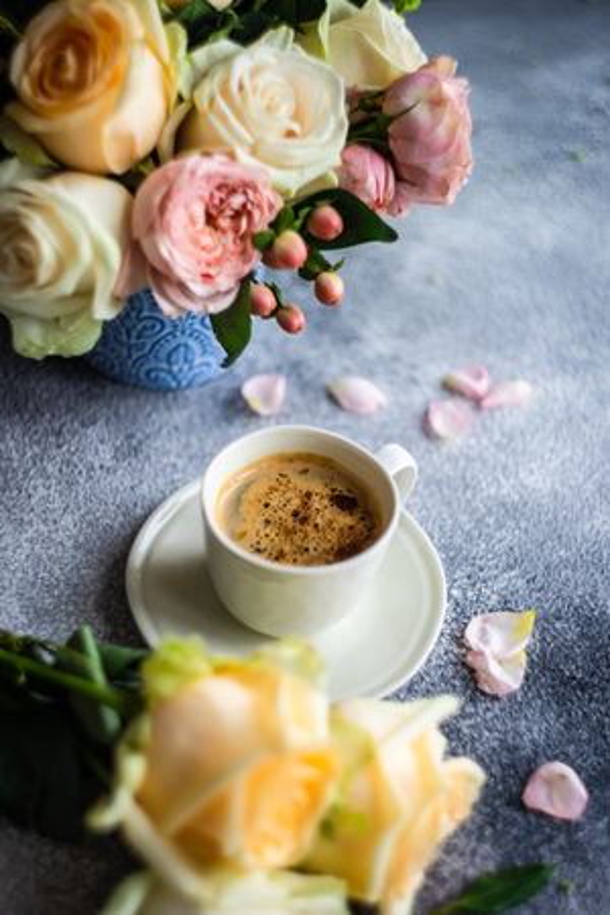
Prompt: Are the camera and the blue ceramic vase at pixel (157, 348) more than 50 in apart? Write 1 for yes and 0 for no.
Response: 0

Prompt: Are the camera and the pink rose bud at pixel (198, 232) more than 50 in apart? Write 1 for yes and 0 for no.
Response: 0

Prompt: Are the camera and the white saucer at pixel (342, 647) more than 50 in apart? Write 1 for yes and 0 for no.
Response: 0

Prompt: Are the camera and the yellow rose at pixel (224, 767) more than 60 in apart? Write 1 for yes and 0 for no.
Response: 0

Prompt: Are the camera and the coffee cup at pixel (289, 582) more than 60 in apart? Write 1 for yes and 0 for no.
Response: 0

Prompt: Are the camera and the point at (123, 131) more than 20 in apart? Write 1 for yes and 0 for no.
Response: 1

